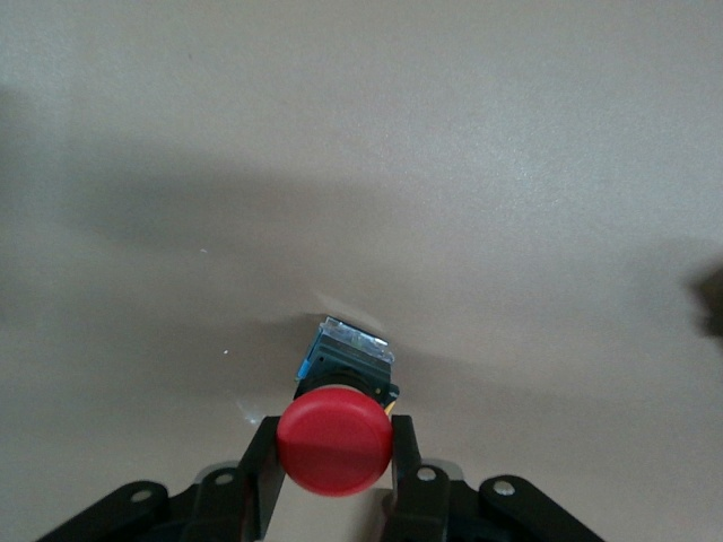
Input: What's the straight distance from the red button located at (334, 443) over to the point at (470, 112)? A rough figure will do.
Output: 0.15m
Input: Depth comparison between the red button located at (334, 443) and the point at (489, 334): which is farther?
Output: the point at (489, 334)
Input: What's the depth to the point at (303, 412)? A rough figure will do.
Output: 0.15m
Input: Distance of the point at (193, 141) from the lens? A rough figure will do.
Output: 0.19m
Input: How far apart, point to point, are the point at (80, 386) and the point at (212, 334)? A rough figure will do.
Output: 0.07m
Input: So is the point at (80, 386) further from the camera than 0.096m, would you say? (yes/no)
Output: yes
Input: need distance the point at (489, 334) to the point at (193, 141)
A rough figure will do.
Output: 0.17m
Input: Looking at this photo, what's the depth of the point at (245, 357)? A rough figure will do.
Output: 0.22m
